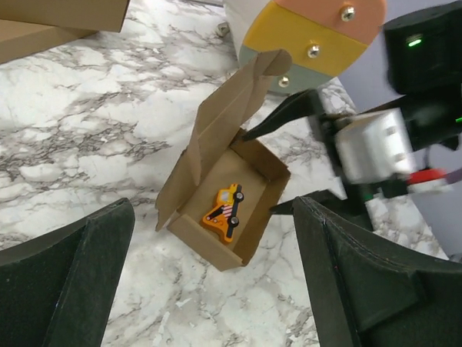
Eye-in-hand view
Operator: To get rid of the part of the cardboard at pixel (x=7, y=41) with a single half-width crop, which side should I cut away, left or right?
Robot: Left.
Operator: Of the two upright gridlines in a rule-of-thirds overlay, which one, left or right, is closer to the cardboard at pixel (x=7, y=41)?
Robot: Left.
